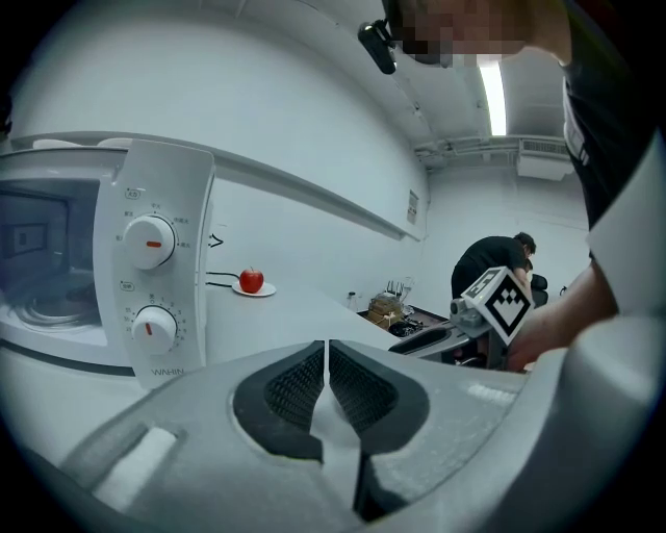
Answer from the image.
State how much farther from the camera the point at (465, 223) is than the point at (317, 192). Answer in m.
About 0.91 m.

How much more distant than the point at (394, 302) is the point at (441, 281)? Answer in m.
About 0.36 m.

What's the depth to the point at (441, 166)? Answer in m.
About 2.58 m.

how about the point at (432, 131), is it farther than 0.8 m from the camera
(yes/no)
Yes.

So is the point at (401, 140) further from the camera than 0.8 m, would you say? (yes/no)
Yes.

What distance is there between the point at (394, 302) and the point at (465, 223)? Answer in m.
About 2.07 m.

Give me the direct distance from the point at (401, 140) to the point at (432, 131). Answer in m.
About 0.56 m.

